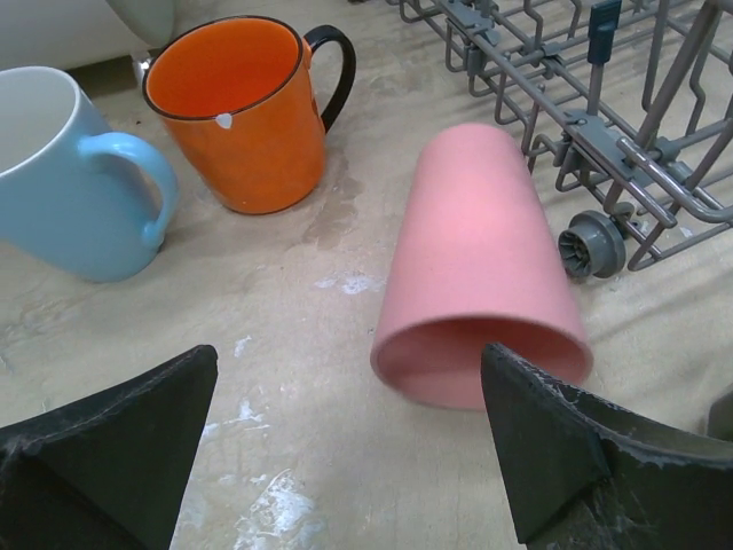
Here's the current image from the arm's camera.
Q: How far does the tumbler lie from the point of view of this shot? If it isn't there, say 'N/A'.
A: about 170mm
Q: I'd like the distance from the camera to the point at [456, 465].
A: about 208mm
